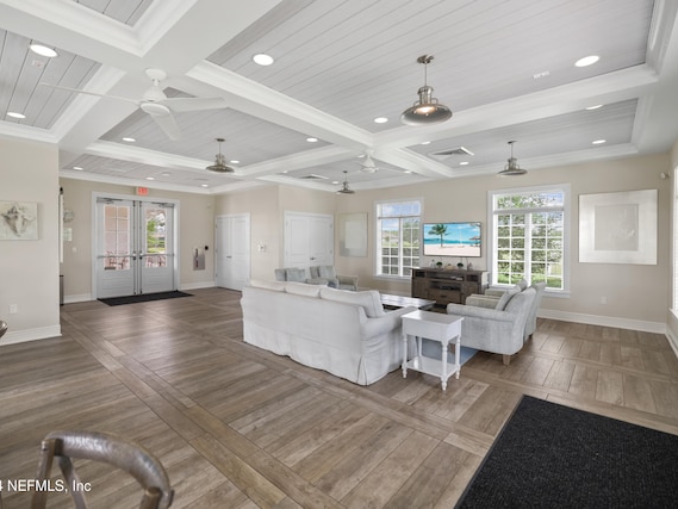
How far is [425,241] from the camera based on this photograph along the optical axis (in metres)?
7.96

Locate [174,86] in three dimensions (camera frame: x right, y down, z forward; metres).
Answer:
(-1.49, -1.52, 3.13)

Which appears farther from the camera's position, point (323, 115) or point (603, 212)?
point (603, 212)

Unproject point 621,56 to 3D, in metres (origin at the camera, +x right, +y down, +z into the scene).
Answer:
(2.40, -1.68, 2.91)

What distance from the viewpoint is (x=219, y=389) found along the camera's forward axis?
3438mm

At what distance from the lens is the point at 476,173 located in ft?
23.2

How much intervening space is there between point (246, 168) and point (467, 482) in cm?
681

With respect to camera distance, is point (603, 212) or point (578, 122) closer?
point (578, 122)

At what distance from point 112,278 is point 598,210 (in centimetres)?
1049

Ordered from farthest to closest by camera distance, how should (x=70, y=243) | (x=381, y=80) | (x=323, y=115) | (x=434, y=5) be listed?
(x=70, y=243)
(x=323, y=115)
(x=381, y=80)
(x=434, y=5)

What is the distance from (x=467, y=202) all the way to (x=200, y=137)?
532 centimetres

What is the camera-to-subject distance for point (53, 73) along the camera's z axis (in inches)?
128

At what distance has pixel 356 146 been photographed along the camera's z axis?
5.00m

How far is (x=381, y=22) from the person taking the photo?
2486 millimetres

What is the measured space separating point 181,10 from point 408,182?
21.6 feet

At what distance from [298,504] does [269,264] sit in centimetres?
706

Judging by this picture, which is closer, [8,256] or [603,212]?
[8,256]

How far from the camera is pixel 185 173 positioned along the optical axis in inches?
305

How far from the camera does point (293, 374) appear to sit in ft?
12.4

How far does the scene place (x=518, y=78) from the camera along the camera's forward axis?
130 inches

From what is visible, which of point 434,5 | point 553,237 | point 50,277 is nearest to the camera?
point 434,5

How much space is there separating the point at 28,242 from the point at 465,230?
753 centimetres

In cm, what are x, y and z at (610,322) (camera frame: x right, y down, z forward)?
(459, 115, 578)
